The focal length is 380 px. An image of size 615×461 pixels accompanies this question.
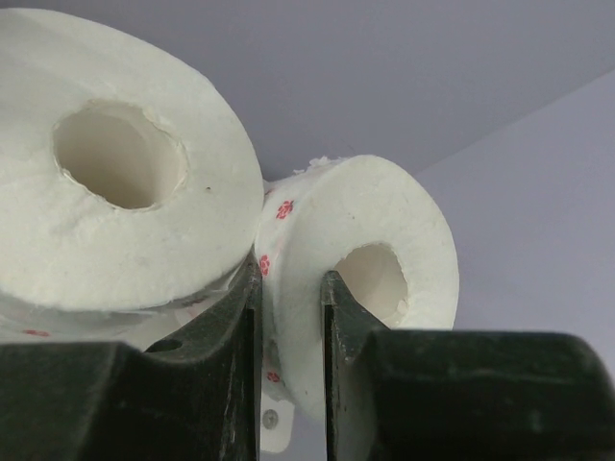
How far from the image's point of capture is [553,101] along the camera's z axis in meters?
0.41

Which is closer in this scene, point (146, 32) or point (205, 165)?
point (205, 165)

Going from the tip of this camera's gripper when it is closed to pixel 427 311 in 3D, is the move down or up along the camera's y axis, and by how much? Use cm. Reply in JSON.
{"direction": "down", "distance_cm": 2.0}

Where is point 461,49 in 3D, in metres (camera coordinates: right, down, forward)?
(0.143, -0.173, 0.363)

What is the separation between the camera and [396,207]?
0.15m

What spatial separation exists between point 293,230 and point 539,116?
405mm

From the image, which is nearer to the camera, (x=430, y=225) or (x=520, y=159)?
(x=430, y=225)

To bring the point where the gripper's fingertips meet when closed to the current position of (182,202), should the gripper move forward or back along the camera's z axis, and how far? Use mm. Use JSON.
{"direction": "back", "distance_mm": 19}

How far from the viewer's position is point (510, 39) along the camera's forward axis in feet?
1.16

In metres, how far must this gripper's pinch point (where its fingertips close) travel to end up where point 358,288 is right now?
0.04

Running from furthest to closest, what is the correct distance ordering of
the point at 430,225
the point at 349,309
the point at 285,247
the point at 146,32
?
1. the point at 146,32
2. the point at 430,225
3. the point at 285,247
4. the point at 349,309

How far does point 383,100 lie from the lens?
16.77 inches

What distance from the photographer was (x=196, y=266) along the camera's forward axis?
126 millimetres

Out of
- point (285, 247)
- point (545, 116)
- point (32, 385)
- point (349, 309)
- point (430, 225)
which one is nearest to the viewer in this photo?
point (32, 385)

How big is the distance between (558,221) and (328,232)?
327 mm

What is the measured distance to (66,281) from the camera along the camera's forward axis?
0.10m

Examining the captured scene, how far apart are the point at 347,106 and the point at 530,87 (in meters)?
0.20

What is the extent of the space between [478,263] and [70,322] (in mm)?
394

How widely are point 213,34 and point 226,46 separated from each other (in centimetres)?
1.6

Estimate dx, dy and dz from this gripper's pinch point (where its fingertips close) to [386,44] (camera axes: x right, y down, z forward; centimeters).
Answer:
(7.3, -19.5, 21.5)

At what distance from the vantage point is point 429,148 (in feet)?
1.60

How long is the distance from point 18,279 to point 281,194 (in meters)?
0.08

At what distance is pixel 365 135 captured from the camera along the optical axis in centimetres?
47.9

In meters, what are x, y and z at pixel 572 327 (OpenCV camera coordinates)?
(0.224, 0.086, 0.325)

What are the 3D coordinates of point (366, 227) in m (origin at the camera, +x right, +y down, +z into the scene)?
(0.020, 0.000, 0.144)

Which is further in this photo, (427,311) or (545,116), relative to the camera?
(545,116)

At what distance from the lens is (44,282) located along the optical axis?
0.10 metres
